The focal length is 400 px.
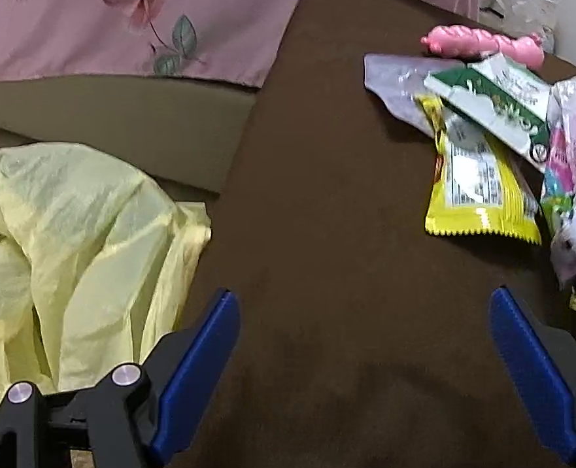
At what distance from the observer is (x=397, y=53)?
0.950 ft

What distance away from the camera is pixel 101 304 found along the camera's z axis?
15.4 cm

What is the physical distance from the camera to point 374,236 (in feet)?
0.596

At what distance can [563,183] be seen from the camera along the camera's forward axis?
0.528ft

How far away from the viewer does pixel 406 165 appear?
213 millimetres

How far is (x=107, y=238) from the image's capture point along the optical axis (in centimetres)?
18.0

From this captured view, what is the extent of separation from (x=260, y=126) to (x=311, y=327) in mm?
115

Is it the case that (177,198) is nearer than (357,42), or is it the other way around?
(357,42)

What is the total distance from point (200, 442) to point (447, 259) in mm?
135

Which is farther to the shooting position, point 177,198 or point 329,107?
point 177,198

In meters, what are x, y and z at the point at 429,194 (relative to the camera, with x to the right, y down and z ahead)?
(0.075, -0.021, 0.203)

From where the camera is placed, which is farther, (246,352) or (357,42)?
(357,42)

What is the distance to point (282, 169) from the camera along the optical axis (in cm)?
19.8

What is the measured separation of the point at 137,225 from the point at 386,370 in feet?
0.423

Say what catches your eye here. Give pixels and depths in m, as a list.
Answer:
- crumpled yellow plastic bag (26, 260): 0.180 m

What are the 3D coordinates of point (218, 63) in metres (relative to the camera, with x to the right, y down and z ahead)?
(-0.112, -0.249, 0.559)

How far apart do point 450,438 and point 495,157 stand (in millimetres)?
149

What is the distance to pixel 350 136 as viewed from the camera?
22.0cm
